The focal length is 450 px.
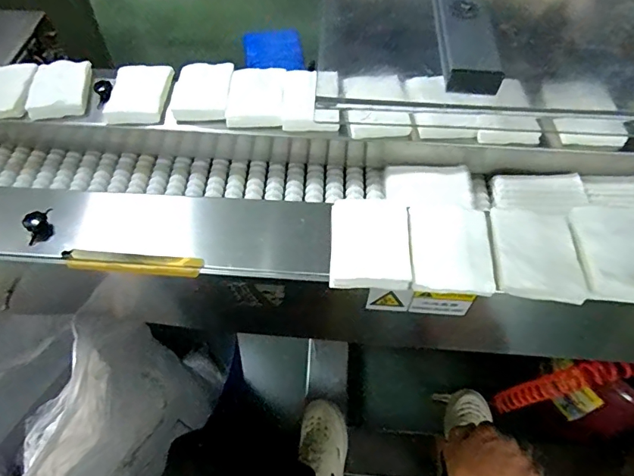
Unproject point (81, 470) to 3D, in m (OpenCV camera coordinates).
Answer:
(-0.291, 0.286, 0.540)

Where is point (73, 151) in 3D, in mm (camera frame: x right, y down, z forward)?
(-353, -126, 621)

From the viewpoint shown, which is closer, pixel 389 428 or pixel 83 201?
pixel 83 201

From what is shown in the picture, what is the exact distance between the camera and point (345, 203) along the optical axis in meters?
0.49

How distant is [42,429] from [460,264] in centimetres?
49.3

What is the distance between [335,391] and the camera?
1151 mm

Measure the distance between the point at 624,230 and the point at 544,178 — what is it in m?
0.13

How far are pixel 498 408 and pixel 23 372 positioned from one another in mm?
1103

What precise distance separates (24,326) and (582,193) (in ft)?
3.05

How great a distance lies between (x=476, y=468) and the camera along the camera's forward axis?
0.55m

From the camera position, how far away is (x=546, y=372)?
3.579 ft

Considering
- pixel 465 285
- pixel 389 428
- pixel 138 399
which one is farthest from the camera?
pixel 389 428

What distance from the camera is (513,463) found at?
21.65 inches

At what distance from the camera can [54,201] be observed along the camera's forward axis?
1.593ft

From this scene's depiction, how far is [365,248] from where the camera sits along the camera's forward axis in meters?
0.46

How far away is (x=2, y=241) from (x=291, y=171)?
13.79 inches

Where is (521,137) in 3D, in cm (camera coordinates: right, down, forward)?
(24.5, -12.2, 55.8)

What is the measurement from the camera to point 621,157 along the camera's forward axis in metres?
0.57

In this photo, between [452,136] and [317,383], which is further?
[317,383]

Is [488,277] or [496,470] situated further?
[496,470]

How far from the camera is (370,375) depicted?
1.16 metres

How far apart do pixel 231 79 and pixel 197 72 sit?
1.96 inches

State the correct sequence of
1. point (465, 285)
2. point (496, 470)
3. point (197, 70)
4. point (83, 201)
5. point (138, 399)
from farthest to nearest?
point (138, 399), point (197, 70), point (496, 470), point (83, 201), point (465, 285)
